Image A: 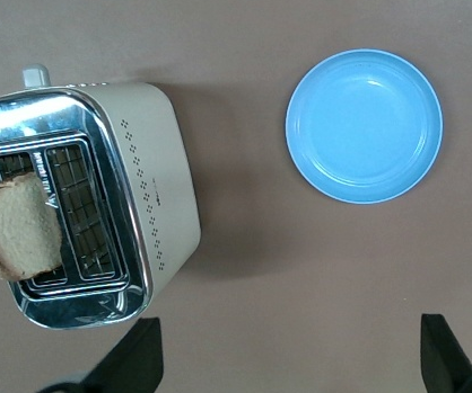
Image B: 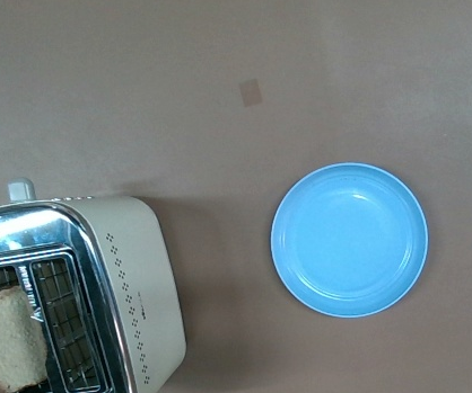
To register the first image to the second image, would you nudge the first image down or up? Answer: down
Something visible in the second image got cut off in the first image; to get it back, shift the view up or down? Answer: up
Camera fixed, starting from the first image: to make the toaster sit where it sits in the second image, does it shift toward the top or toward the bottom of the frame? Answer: toward the bottom
